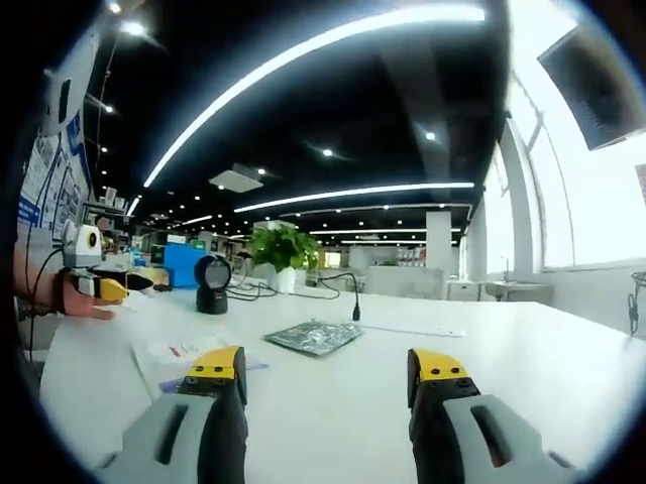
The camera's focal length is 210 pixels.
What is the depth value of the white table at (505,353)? Approximately 0.232 m
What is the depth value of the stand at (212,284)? Approximately 0.418 m
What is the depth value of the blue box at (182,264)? Approximately 0.605 m
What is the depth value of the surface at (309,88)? Approximately 2.015 m
